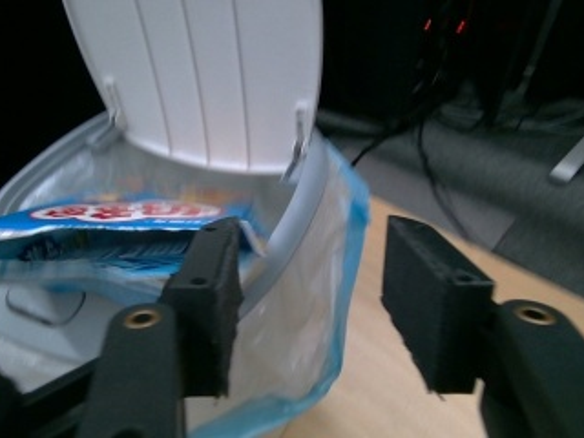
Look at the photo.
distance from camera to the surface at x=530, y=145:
6 feet
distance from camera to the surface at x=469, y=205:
5 feet
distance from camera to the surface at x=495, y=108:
5 feet
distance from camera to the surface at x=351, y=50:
5 feet
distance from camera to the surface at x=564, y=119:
6 feet
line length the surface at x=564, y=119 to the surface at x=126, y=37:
7 feet
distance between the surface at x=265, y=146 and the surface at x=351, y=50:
5 feet
